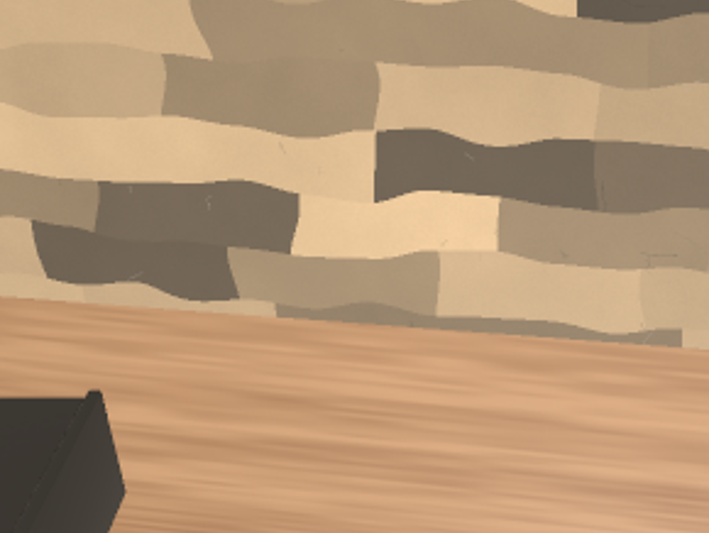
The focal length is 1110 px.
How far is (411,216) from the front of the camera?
12.80 inches

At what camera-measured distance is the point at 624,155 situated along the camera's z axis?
11.88 inches

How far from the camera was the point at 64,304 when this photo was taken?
36.8 cm

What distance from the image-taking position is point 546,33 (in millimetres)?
293

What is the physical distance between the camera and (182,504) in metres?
0.393
